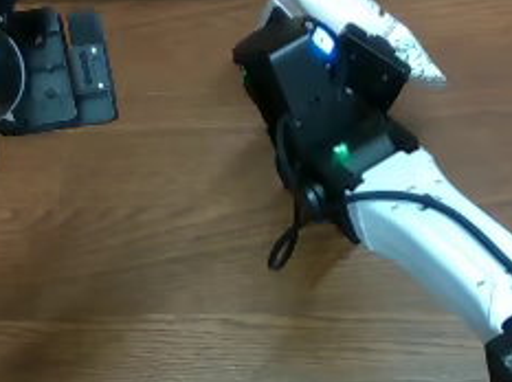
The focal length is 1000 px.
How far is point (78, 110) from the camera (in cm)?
58.9
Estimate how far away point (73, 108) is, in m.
0.589
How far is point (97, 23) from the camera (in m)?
0.608
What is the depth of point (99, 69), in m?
0.605
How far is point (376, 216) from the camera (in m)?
0.664
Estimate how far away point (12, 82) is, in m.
0.540
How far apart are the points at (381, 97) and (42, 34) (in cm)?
33.2
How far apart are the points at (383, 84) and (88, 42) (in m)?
0.296
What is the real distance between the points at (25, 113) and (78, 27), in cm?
6.5
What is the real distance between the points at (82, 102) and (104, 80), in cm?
1.9
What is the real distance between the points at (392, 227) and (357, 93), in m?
0.191
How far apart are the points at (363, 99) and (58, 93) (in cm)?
29.7
